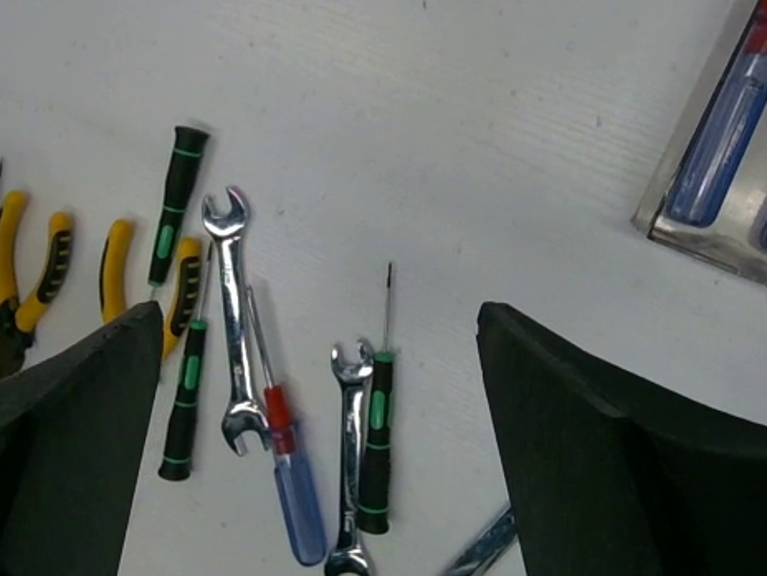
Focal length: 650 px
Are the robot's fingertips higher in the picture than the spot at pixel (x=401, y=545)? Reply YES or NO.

YES.

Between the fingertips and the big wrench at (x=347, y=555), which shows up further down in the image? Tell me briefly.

The big wrench at (x=347, y=555) is further down in the image.

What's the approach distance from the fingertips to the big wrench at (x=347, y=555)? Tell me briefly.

Estimated 0.020 metres.

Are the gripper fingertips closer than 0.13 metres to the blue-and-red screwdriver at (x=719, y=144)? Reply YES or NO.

NO.

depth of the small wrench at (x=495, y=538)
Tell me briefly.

I'd say 0.343 metres.

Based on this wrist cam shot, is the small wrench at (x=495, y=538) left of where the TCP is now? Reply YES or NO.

NO.

